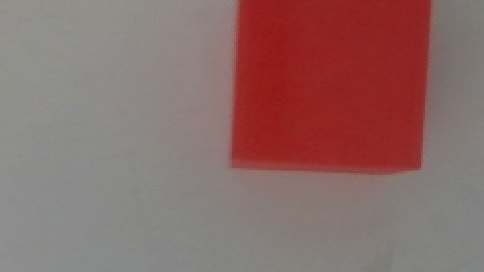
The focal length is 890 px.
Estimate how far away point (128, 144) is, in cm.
26.8
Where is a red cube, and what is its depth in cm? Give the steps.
Pixel: (333, 20)
Edges: (236, 63), (426, 73)
Span in the image = √((426 - 236)² + (73 - 63)²) = 190 px
Actual span ≈ 4.7 cm
Distance = focal length · actual span / span in the image = 890 · 4.7 / 190 = 22.0 cm
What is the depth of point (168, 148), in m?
0.269
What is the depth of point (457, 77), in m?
0.274
